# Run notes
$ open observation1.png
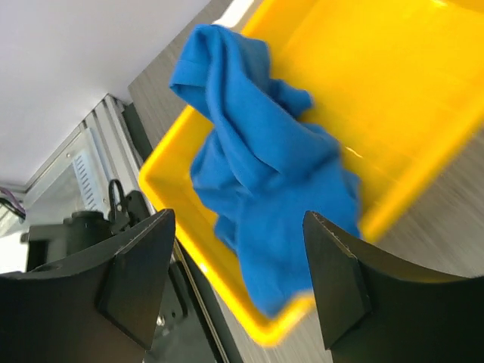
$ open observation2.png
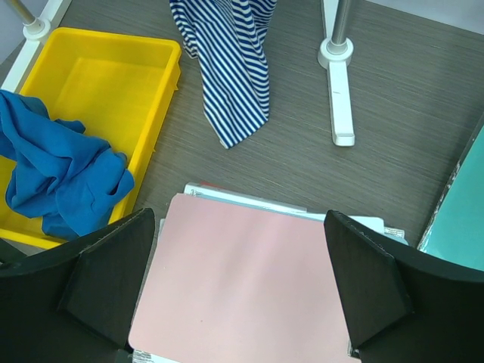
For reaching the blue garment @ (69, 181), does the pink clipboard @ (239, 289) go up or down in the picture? up
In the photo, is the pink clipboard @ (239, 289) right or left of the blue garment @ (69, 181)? right
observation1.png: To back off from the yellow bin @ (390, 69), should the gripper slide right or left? left
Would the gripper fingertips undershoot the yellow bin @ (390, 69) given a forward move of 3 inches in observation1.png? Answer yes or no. yes
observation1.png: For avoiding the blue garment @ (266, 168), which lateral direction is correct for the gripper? left
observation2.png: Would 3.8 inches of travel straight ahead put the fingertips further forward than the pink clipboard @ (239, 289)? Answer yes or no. yes
